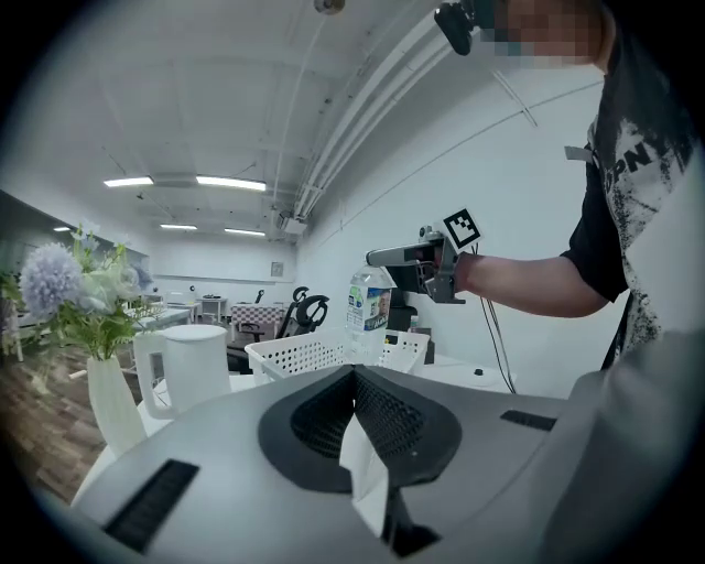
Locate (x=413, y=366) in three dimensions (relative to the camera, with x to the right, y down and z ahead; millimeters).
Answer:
(100, 131, 244)

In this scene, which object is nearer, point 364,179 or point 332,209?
point 364,179

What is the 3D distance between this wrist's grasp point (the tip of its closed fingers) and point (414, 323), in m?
0.889

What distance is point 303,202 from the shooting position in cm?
293.8

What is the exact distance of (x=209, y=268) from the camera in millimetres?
4678

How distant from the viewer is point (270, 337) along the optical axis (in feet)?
12.077

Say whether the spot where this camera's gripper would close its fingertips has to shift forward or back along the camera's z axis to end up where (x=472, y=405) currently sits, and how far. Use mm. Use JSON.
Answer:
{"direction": "back", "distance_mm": 64}

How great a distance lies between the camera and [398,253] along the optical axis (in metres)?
0.256

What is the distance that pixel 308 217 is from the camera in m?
4.607

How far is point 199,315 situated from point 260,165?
526.6cm

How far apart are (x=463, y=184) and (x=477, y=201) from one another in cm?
17.6

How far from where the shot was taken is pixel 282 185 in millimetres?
3507

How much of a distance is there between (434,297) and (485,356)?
2.979ft

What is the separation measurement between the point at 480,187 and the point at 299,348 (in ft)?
4.213

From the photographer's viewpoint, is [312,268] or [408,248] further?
[312,268]

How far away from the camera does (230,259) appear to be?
16.472 ft

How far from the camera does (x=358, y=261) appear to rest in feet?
6.963

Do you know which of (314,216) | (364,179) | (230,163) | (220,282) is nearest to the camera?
(364,179)

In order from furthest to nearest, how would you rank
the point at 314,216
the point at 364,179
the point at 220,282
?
the point at 220,282, the point at 314,216, the point at 364,179

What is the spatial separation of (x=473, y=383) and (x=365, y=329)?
0.568m

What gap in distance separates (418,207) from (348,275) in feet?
4.376

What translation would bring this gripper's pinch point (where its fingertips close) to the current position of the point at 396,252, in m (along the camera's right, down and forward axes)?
(0.063, -0.104, 0.147)

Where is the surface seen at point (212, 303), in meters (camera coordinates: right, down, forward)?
(-4.829, 0.645, 4.782)

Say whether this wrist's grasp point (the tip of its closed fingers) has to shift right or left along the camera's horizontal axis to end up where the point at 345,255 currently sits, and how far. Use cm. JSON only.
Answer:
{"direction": "left", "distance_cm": 10.0}

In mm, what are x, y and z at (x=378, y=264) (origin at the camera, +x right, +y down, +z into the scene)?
(44, -33, 269)

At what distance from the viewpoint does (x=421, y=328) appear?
2.609ft
